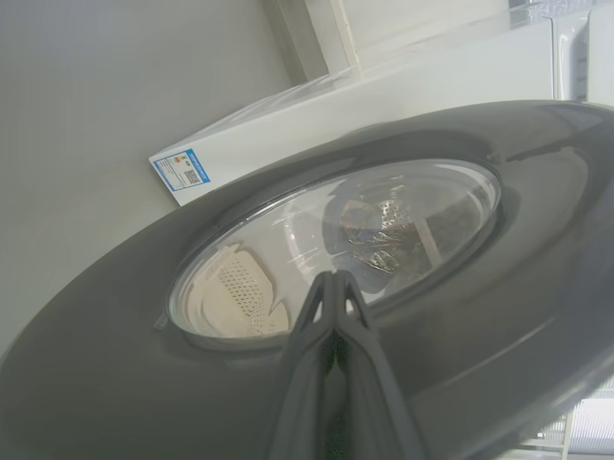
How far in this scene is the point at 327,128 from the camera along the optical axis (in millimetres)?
473

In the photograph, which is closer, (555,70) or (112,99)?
(555,70)

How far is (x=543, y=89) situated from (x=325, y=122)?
11.36 inches

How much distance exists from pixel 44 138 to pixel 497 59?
66.5cm

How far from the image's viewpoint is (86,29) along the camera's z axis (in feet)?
1.922

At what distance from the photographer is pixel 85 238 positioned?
0.550 m

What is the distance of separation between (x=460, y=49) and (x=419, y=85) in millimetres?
62

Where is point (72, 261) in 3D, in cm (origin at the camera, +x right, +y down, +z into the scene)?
(-37.2, 5.1, 53.0)

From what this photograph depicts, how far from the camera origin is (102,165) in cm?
59.0

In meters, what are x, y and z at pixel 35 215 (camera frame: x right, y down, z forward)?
(-0.403, -0.022, 0.495)

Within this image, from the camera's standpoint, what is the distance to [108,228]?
1.916 feet

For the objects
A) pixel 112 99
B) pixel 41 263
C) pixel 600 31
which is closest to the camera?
pixel 600 31

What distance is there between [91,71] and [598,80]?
0.794 metres

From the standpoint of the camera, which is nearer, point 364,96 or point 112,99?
point 364,96

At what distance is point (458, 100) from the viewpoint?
37.7 centimetres

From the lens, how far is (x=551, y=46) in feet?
1.022

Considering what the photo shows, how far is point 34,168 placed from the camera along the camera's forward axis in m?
0.501

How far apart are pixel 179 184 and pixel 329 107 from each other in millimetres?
366

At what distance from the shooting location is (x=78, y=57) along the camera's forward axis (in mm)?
571

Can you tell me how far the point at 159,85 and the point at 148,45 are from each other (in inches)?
3.58

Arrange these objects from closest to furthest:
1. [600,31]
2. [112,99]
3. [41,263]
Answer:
[600,31], [41,263], [112,99]

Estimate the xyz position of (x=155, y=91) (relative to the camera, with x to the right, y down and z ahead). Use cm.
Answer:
(-32.7, -30.1, 69.7)
